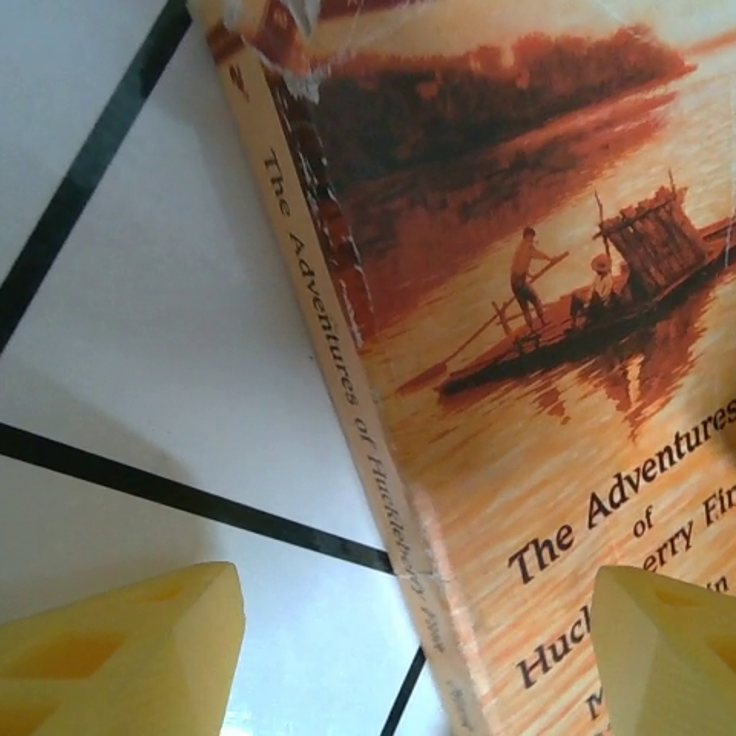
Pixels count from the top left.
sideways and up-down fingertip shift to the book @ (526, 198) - right by 2 centimetres, up by 5 centimetres
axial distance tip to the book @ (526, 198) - 3 centimetres
